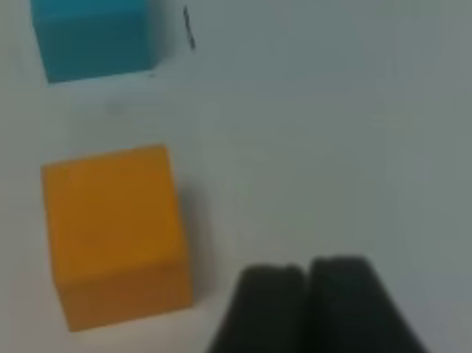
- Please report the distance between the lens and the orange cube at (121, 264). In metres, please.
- approx. 0.345 meters
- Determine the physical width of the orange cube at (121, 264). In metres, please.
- approx. 0.041 meters
